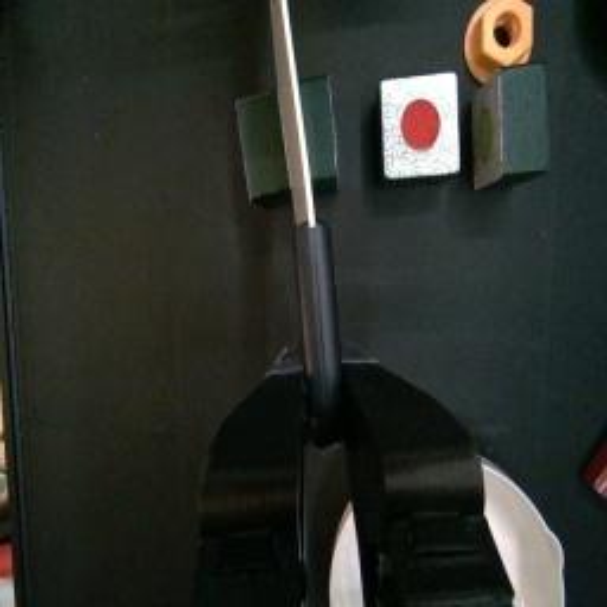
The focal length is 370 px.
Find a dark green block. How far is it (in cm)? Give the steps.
Pixel: (510, 143)
Endpoints: (472, 128), (545, 124)
Span in the image = √((545 - 472)² + (128 - 124)²) = 73 px
True span ≈ 3.3 cm
Distance from the camera = focal length · true span / span in the image = 370 · 3.3 / 73 = 16.7 cm
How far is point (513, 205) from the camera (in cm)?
19.1
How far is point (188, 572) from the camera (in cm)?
21.0
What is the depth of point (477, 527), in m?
0.070
